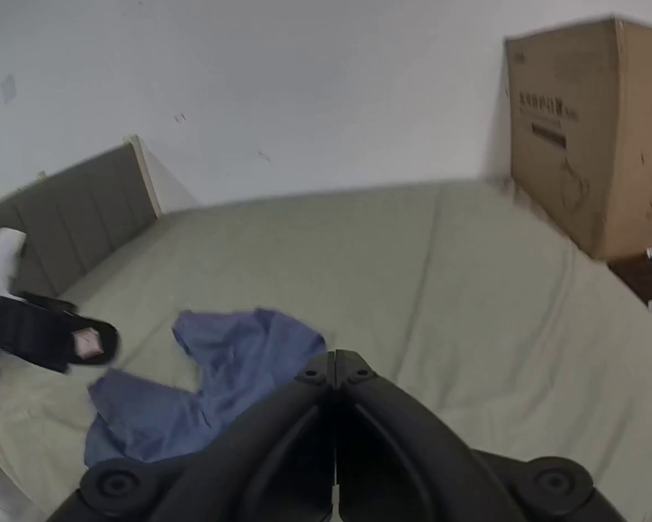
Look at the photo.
which is nearer, point x=382, y=70 or point x=520, y=440
Answer:
point x=520, y=440
Please determine how far apart point x=382, y=70 and point x=377, y=325 are.
Answer:
86 centimeters
Length of the straight line joining point x=520, y=440 and point x=139, y=215?
Answer:
144 centimeters
I need to know which of point x=139, y=215 and point x=326, y=99 is farther from the camera.
Answer:
point x=139, y=215
Please report the distance between the lens and point x=316, y=90.
Answer:
100 centimeters
Estimate the distance from the camera to point x=150, y=88.
Answer:
106 centimeters
Tell me the distance from the viewpoint to point x=377, y=325.
Answer:
52 centimeters
